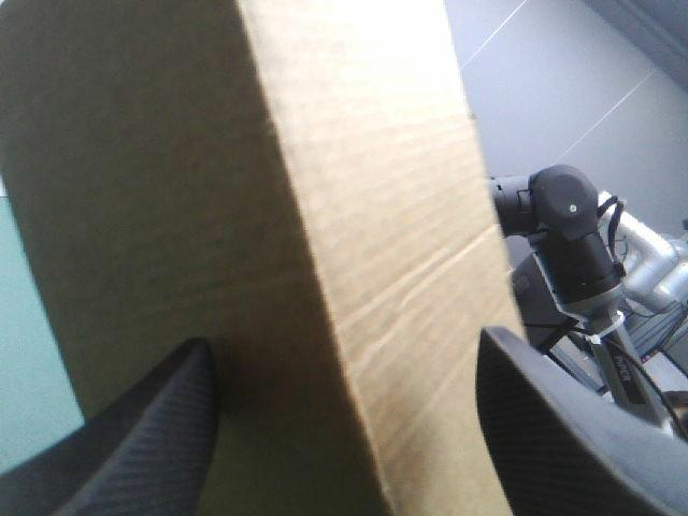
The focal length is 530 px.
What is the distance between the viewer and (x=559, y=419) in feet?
0.260

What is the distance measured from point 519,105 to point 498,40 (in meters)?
0.194

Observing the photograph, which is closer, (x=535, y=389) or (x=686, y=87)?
(x=535, y=389)

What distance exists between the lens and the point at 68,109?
0.128 metres

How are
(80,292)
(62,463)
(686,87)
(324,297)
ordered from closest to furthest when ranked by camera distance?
(62,463), (324,297), (80,292), (686,87)

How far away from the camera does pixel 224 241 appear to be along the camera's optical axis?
0.112m

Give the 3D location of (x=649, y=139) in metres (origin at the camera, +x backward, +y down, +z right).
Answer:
(-1.449, -0.250, 0.836)

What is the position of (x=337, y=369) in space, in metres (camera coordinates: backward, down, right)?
(-0.106, 0.027, -0.001)

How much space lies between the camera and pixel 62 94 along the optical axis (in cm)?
12.8

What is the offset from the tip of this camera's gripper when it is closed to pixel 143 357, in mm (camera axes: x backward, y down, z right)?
(-13, 0, -50)

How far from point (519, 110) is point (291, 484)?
150.1 centimetres

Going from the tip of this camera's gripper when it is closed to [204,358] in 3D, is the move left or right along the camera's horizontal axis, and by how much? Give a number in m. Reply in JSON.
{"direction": "left", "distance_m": 0.029}

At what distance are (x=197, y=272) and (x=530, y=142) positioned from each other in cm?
148.0

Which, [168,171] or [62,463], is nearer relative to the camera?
[62,463]

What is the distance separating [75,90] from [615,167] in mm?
1554

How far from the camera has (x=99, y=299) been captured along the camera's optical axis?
13.7cm

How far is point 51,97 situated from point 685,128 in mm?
1666

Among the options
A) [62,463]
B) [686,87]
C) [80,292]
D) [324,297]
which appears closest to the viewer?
[62,463]

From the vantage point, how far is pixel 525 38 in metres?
1.492

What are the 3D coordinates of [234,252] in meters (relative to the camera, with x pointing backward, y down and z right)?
(-0.111, 0.004, -0.022)

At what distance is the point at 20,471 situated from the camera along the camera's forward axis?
0.072 meters

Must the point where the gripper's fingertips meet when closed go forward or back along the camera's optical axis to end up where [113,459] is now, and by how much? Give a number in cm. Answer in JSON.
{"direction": "back", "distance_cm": 4.7}

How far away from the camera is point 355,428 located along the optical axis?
107 millimetres

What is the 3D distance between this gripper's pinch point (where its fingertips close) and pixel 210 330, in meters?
0.032

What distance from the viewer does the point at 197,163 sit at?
11.1 cm

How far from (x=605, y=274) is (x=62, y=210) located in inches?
20.87
